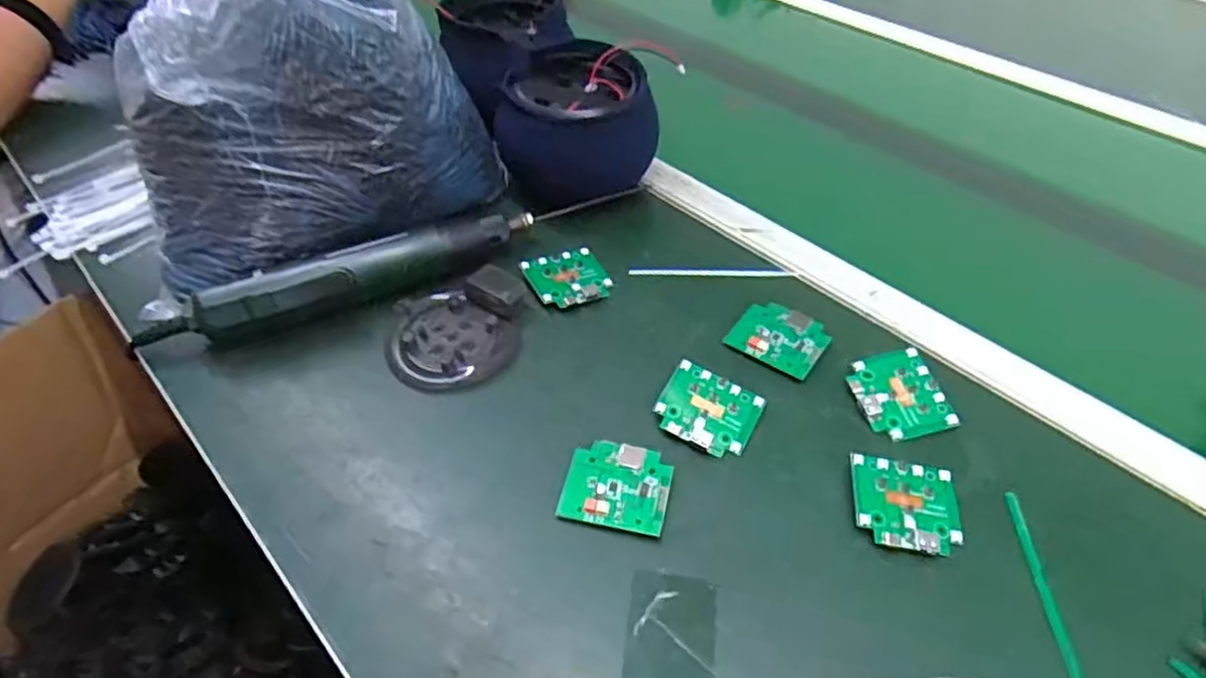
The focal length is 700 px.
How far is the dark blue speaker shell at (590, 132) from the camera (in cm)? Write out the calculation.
Endpoints: (576, 38), (576, 204)
Real size ≈ 14.2 cm
Apparent size = 204 - 38 = 166 px
Depth = focal length × real size / apparent size = 700 × 14.2 / 166 = 59.9 cm
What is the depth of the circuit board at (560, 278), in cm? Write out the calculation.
Endpoints: (531, 290), (606, 271)
Real size ≈ 5.8 cm
Apparent size = √((606 - 531)² + (290 - 271)²) = 77 px
Depth = focal length × real size / apparent size = 700 × 5.8 / 77 = 52.7 cm
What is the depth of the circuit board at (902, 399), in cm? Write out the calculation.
Endpoints: (877, 354), (922, 436)
Real size ≈ 6.0 cm
Apparent size = √((922 - 877)² + (436 - 354)²) = 94 px
Depth = focal length × real size / apparent size = 700 × 6.0 / 94 = 44.7 cm
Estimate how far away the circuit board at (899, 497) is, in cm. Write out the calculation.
Endpoints: (853, 504), (958, 504)
Real size ≈ 5.9 cm
Apparent size = 958 - 853 = 105 px
Depth = focal length × real size / apparent size = 700 × 5.9 / 105 = 39.3 cm
